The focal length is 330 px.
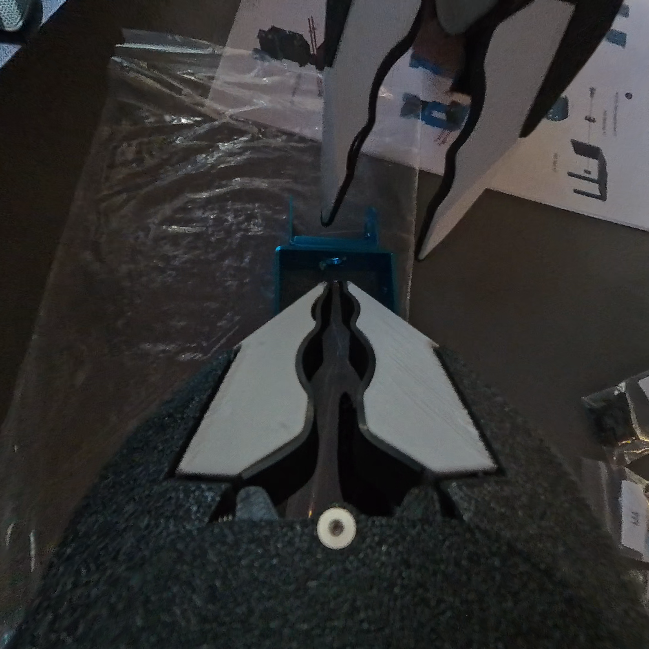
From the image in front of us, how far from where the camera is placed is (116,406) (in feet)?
0.508

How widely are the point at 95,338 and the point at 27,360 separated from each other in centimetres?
2.8

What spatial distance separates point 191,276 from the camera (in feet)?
0.554

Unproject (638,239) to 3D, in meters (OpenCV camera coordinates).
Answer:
(0.202, -0.055, 0.200)

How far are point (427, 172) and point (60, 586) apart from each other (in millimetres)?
218

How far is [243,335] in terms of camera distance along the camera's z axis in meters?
0.166

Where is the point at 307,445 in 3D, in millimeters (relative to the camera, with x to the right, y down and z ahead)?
(-3, 26, 72)

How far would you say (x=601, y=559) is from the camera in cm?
5.0

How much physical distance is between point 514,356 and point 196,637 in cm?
18.4

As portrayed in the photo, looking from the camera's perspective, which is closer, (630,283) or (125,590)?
(125,590)

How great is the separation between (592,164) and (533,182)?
0.160 ft

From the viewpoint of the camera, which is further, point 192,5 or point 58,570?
point 192,5

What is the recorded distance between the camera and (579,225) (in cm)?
19.8

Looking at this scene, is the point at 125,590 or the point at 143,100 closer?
the point at 125,590

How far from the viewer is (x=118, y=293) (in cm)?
16.4

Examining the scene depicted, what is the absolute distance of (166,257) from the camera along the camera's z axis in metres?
0.169

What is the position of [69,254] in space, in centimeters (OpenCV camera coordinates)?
(-12.3, -3.4, 16.5)

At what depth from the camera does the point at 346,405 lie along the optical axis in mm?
165

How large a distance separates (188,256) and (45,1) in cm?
147.1

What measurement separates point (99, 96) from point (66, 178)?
0.051 meters

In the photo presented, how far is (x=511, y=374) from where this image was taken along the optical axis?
0.176 meters
